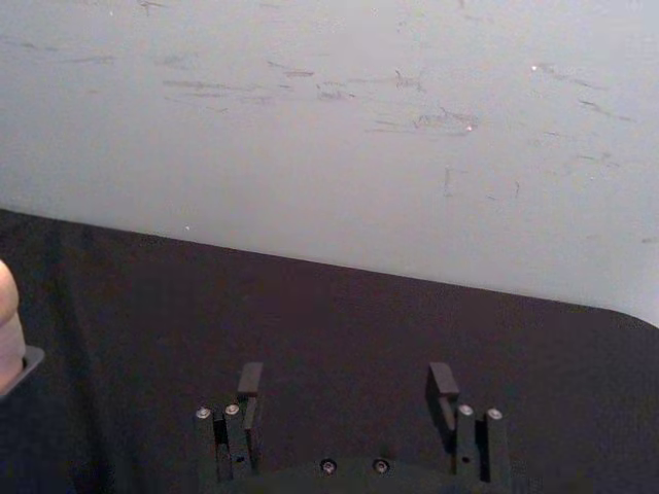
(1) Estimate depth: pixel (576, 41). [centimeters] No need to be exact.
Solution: 30 centimeters
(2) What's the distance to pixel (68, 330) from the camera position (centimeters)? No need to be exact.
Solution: 30 centimeters
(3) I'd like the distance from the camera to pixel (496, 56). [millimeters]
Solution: 308 millimeters
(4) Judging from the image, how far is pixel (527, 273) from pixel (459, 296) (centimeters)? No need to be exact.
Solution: 7 centimeters
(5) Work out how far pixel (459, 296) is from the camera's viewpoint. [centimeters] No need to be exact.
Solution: 39 centimeters
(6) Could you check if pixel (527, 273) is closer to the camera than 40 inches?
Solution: Yes
